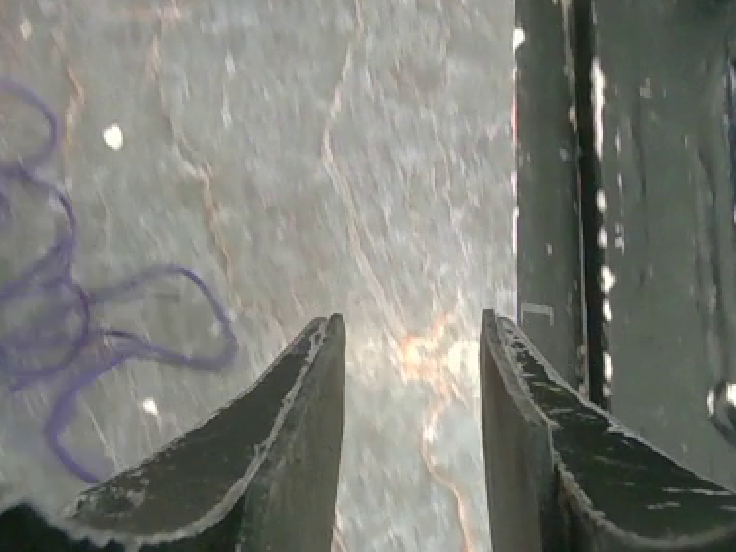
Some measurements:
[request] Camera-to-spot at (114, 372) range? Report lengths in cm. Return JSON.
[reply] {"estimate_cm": 28.5}
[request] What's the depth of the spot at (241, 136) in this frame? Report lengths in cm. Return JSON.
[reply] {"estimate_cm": 31.5}
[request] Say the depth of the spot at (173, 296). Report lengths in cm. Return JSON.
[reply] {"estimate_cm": 29.5}
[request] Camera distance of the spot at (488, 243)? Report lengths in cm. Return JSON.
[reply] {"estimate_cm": 31.5}
